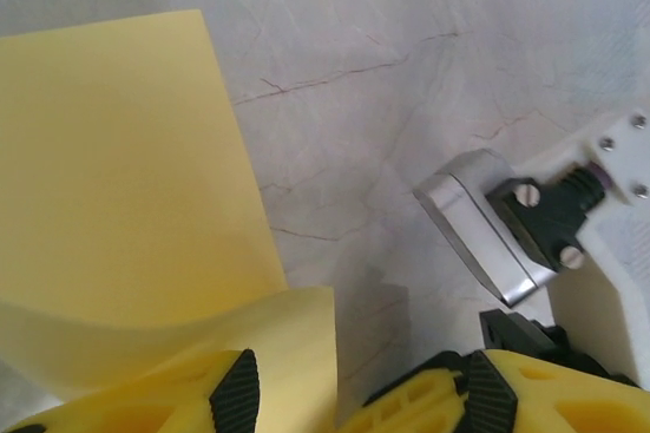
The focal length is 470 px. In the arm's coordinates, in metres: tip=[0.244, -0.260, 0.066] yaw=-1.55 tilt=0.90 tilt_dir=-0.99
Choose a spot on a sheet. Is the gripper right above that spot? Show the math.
Sheet: pixel (106, 187)
Where the gripper would land: (229, 326)
Gap right in the picture ~ -0.030 m
Gap up in the picture ~ 0.039 m
Picture right, in the arm's axes = (cos(yaw), sin(yaw)) = (cos(-1.55), sin(-1.55)) = (0.021, -1.000)
Picture up, in the arm's axes = (-sin(yaw), cos(yaw)) = (1.000, 0.021)
Move = gap right * picture right + gap up * picture up = -0.030 * (0.021, -1.000) + 0.039 * (1.000, 0.021) = (0.038, 0.031) m
Target = tip + move = (0.244, -0.260) + (0.038, 0.031) = (0.282, -0.229) m
Length of the move = sqrt(0.038**2 + 0.031**2) = 0.049 m
Lined up (within 0.02 m)? 0.049 >= 0.02, so no
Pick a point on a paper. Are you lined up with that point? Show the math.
Paper: pixel (290, 346)
Where the gripper would land: (229, 326)
Gap right in the picture ~ 0.020 m
Gap up in the picture ~ -0.009 m
Picture right, in the arm's axes = (cos(yaw), sin(yaw)) = (cos(-1.55), sin(-1.55)) = (0.021, -1.000)
Picture up, in the arm's axes = (-sin(yaw), cos(yaw)) = (1.000, 0.021)
Move = gap right * picture right + gap up * picture up = 0.020 * (0.021, -1.000) + (-0.009) * (1.000, 0.021) = (-0.009, -0.020) m
Target = tip + move = (0.244, -0.260) + (-0.009, -0.020) = (0.235, -0.280) m
Length of the move = sqrt((-0.009)**2 + (-0.020)**2) = 0.022 m
Lined up (within 0.02 m)? 0.022 >= 0.02, so no
